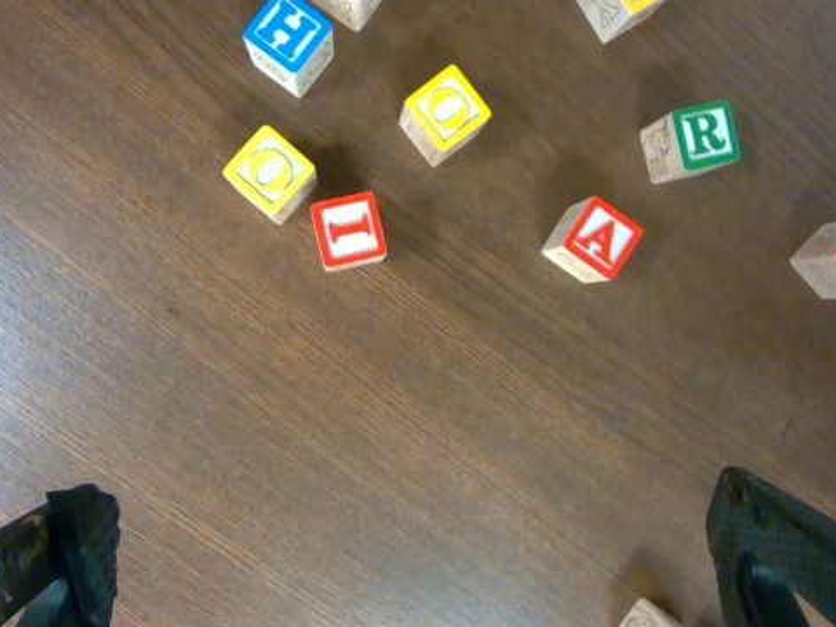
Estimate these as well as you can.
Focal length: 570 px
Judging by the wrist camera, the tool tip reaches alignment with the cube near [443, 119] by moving up.
